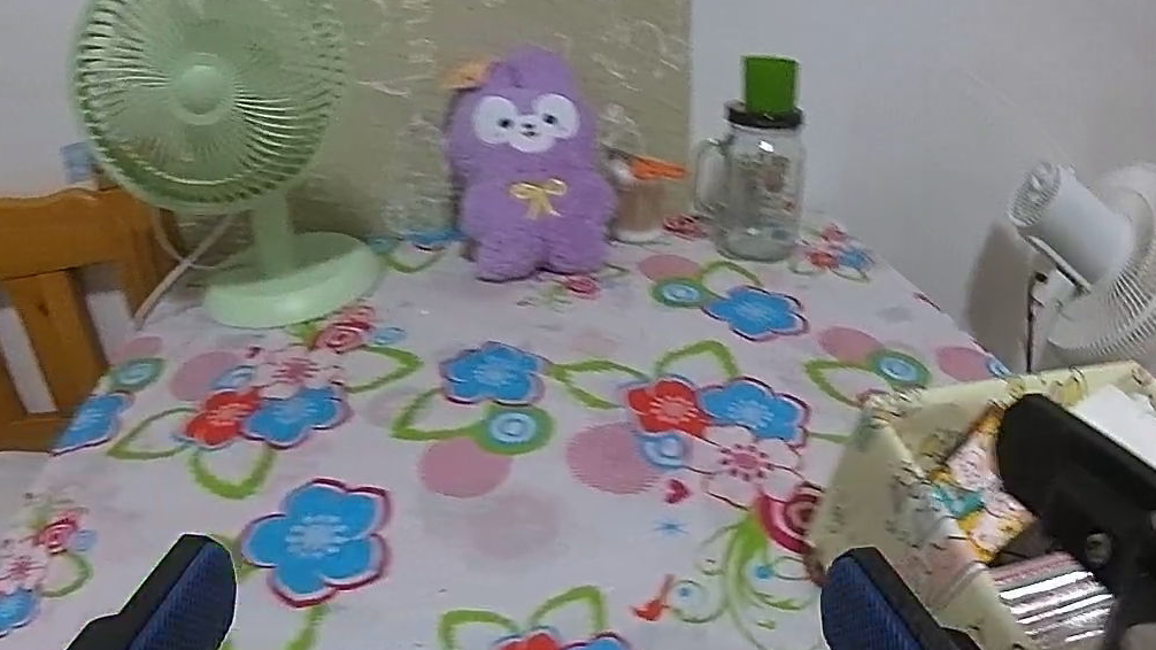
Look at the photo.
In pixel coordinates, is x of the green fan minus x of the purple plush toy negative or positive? Negative
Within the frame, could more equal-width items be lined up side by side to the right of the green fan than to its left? Yes
